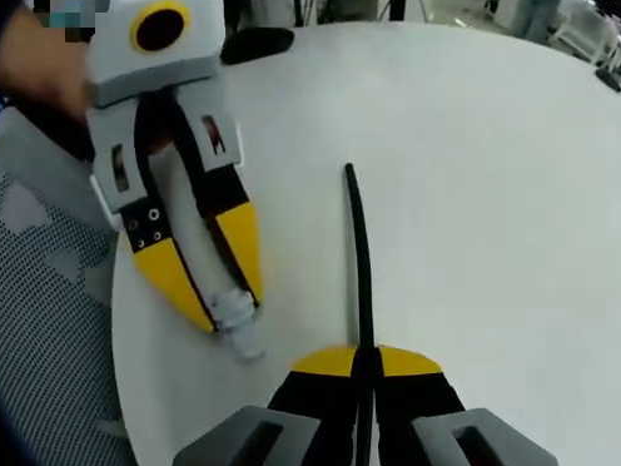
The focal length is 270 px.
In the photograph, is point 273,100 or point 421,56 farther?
point 421,56

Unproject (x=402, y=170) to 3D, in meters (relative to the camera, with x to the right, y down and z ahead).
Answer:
(0.061, -0.042, 0.168)

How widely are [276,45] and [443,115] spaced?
22.2cm

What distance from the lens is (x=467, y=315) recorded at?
11.9 centimetres

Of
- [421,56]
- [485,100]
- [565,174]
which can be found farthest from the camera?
[421,56]

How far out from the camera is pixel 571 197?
0.456 feet

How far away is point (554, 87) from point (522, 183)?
0.902ft

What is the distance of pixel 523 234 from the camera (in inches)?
5.24

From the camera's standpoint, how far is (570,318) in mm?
100

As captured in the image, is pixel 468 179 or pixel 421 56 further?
pixel 421 56

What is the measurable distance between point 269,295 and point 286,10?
1564 millimetres

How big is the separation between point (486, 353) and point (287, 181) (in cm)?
16.0

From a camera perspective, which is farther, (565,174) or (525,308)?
(565,174)

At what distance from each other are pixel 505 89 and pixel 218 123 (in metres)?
0.305

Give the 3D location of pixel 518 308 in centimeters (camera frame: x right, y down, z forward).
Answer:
(11.7, 4.7, 11.3)

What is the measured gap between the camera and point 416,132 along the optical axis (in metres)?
0.185

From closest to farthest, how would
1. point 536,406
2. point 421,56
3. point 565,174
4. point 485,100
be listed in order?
point 536,406
point 565,174
point 485,100
point 421,56

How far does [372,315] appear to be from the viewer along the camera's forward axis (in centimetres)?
12.2

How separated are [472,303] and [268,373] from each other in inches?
4.48

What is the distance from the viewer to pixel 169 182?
190mm

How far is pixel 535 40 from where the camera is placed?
150.8 cm

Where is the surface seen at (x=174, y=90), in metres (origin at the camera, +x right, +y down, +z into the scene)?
(-0.078, -0.074, 0.116)

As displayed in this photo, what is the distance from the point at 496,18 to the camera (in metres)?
2.035
